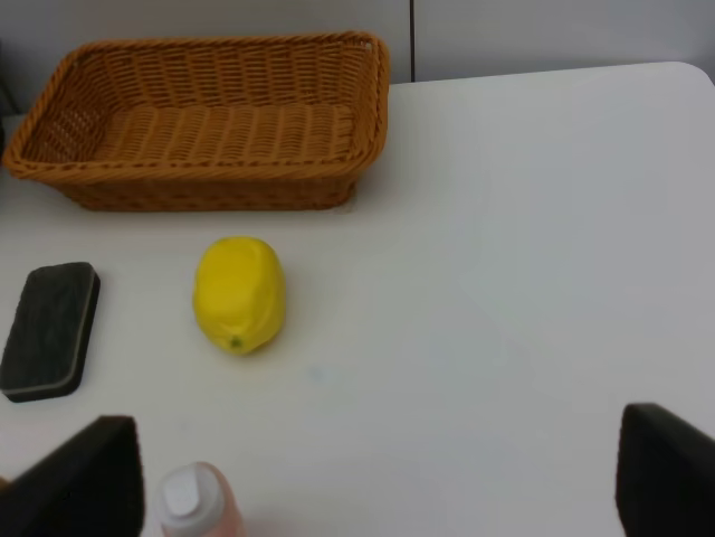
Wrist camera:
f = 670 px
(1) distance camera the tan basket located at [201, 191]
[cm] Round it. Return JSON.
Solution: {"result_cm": 52}
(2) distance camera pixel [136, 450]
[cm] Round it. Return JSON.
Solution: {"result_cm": 12}
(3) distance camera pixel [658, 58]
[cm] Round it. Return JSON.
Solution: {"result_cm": 66}
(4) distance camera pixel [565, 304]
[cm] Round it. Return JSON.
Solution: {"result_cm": 46}
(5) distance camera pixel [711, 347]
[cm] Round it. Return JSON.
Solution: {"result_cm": 43}
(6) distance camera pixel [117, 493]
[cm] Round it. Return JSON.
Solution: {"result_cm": 11}
